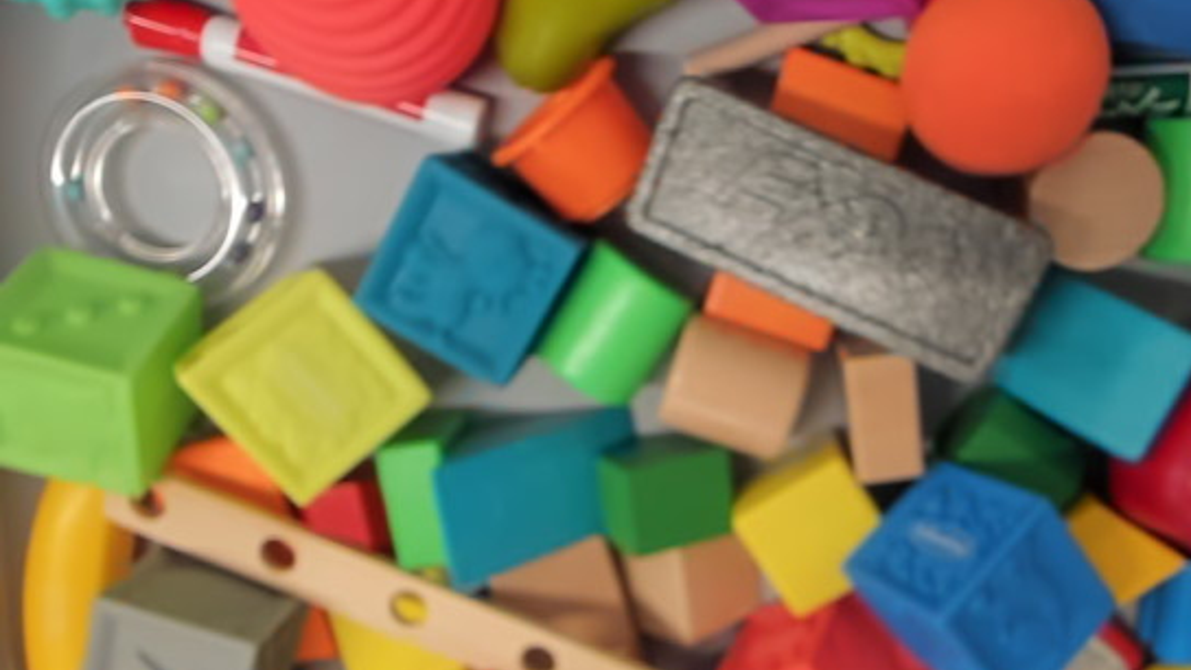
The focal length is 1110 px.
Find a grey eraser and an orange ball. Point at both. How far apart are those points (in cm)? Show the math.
Grey eraser: pixel (865, 228), depth ≈ 34.9 cm
Orange ball: pixel (1003, 68), depth ≈ 31.8 cm
Gap across the image ≈ 5.2 cm
Depth gap = 34.9 − 31.8 = 3.1 cm
Total distance = √(gap across the image² + depth gap²) = √(5.2² + 3.1²) = 6.1 cm
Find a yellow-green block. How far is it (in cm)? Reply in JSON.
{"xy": [301, 382], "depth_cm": 36.2}
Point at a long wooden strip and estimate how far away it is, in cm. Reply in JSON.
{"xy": [471, 633], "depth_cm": 40.1}
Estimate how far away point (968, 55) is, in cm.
32.0
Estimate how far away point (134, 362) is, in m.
0.363
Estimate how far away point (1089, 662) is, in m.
0.415
